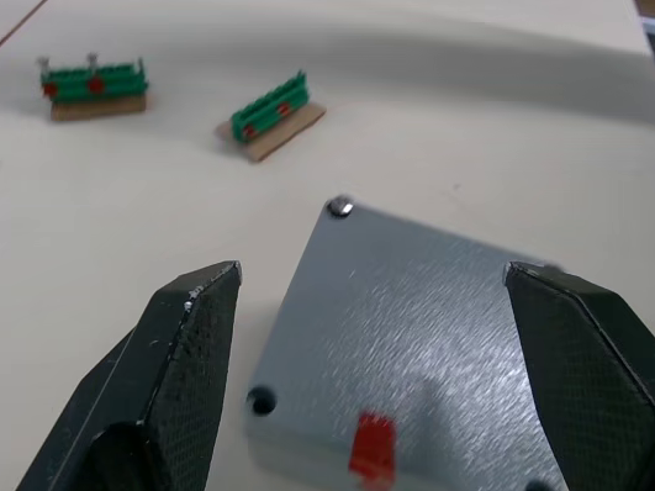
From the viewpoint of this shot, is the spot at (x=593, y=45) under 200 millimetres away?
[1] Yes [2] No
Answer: [2] No
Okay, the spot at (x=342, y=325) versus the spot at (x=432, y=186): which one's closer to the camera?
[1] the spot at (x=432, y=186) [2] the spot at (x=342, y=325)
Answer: [2] the spot at (x=342, y=325)
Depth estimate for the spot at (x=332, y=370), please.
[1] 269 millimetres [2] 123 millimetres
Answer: [2] 123 millimetres
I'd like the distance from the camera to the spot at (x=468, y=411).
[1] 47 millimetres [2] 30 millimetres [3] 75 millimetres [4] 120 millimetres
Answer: [4] 120 millimetres
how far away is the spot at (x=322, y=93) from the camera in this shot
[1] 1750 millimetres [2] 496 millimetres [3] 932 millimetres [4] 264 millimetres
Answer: [4] 264 millimetres
